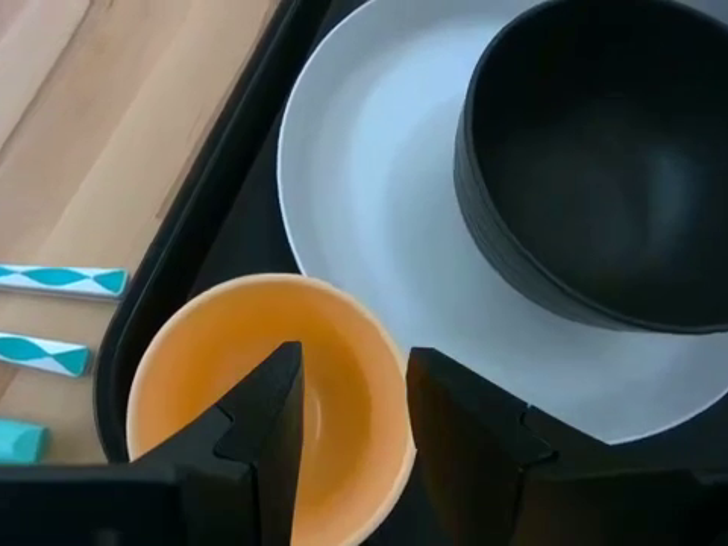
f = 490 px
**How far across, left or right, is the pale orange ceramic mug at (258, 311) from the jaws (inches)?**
Measured left/right from the fingertips, the pale orange ceramic mug at (258, 311) sits 1.1 in left.

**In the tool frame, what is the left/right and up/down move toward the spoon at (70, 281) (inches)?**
To center the spoon at (70, 281) on the tool axis, the gripper moves 4.9 in left and 1.0 in down.

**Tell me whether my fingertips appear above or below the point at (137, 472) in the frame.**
The fingertips appear above the point at (137, 472) in the frame.

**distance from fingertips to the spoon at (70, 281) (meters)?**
The spoon at (70, 281) is located 0.176 m from the end effector's fingertips.

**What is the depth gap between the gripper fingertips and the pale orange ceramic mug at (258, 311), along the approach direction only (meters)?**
The pale orange ceramic mug at (258, 311) lies ahead of the gripper tips, along the gripper axis, by 0.057 m.

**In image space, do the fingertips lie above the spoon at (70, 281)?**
No.

